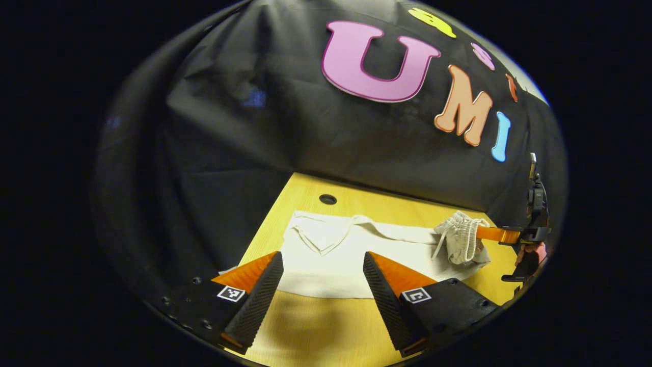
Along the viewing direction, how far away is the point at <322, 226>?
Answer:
Approx. 0.330 m.
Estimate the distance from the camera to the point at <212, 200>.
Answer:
Approx. 0.405 m.
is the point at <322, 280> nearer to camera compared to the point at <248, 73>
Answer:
Yes.
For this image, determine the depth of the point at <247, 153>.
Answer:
Approx. 0.429 m.
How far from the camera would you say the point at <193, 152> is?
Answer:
Approx. 0.327 m.
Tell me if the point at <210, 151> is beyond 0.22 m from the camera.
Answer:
Yes.
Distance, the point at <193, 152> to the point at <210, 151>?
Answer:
Approx. 0.054 m.
